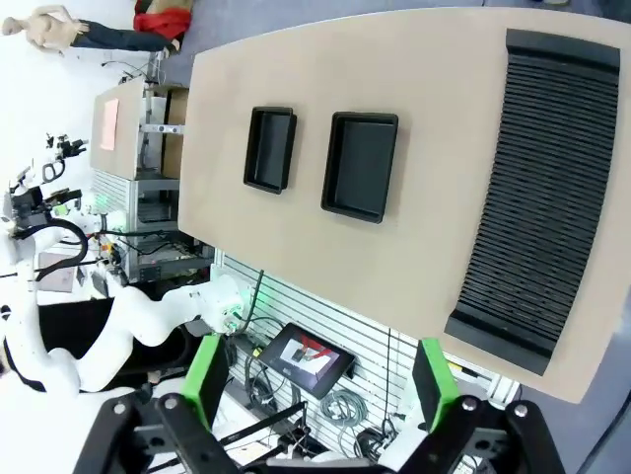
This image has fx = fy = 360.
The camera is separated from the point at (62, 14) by 1.89 m.
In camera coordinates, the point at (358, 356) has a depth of 0.87 m.
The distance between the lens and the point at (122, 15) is 2.66 m.
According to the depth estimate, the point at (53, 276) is 2.45 m from the camera.
